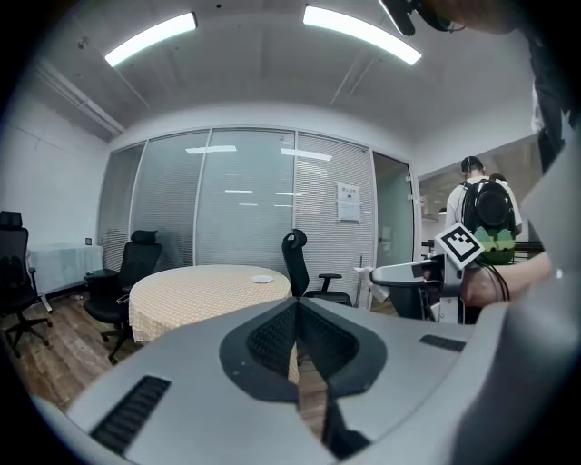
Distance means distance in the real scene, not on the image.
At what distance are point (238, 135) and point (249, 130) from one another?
152 mm

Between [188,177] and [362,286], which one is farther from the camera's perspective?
[362,286]

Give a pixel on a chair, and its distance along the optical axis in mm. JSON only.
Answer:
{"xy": [295, 259], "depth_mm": 1166}

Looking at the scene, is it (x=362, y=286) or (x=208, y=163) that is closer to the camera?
(x=208, y=163)

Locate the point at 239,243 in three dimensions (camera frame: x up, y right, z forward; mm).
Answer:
(-127, -554, 1395)

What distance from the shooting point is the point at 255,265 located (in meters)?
1.418

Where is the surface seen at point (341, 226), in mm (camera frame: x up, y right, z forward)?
(63, 596, 1569)

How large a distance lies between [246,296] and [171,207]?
1.456 meters

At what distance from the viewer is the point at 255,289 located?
72.5cm

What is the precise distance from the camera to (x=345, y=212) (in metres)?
1.576

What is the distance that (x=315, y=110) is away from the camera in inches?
60.79

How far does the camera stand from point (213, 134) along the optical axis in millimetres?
1355

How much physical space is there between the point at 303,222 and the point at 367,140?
5.328 ft

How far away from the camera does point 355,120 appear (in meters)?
1.643

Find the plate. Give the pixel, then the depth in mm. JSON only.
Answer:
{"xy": [261, 279], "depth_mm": 881}

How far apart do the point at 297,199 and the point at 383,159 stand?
1.588 m

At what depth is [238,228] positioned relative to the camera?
139.7 centimetres

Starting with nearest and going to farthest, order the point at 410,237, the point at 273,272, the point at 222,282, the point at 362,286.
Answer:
the point at 222,282 → the point at 273,272 → the point at 362,286 → the point at 410,237

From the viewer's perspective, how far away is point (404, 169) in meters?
1.841

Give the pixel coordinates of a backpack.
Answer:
[481,204]
